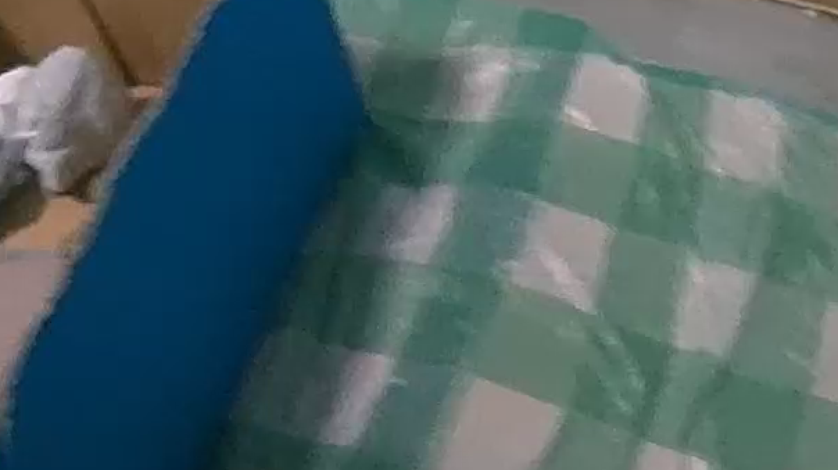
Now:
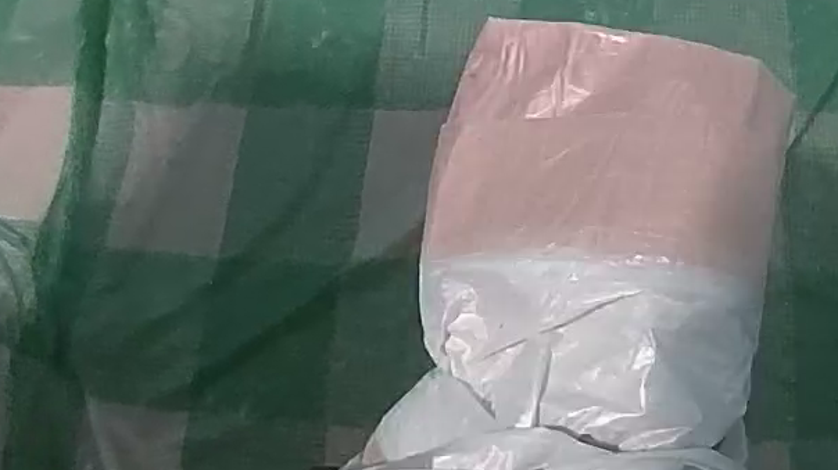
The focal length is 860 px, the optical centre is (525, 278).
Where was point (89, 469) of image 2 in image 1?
out of view
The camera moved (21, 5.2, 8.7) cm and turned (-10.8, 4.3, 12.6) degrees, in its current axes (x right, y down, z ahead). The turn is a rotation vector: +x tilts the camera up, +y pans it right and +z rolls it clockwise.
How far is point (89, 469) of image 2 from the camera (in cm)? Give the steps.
In image 1: out of view, so can't triangulate
Estimated depth: about 16.0 cm
